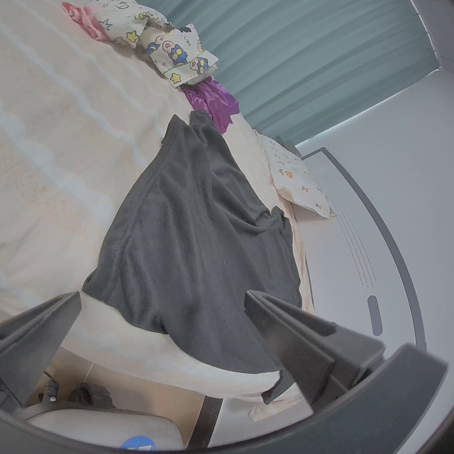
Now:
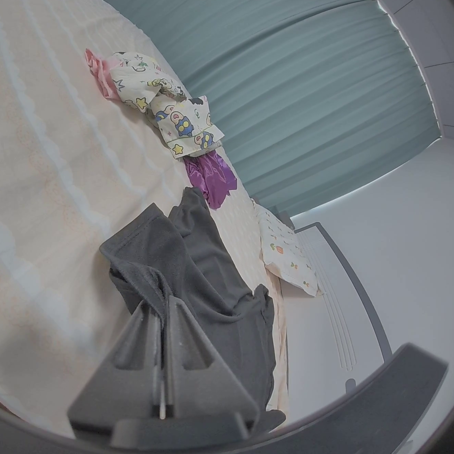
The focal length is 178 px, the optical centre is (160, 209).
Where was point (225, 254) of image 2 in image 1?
[240, 172]
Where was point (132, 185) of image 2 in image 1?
[143, 109]
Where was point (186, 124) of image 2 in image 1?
[179, 51]
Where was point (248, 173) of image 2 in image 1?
[246, 106]
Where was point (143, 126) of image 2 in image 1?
[136, 60]
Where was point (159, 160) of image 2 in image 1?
[160, 88]
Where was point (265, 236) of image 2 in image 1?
[273, 163]
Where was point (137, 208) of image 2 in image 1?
[154, 125]
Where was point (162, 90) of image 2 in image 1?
[149, 23]
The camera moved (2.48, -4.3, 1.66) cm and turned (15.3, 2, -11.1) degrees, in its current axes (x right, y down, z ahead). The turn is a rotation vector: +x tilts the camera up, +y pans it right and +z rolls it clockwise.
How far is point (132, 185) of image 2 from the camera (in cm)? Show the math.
Match in image 1: (143, 109)
Lens distortion: too large to triangulate
Estimated depth ≈ 22.2 cm
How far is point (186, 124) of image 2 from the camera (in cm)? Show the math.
Match in image 1: (179, 51)
Lens distortion: too large to triangulate
Estimated depth ≈ 32.8 cm
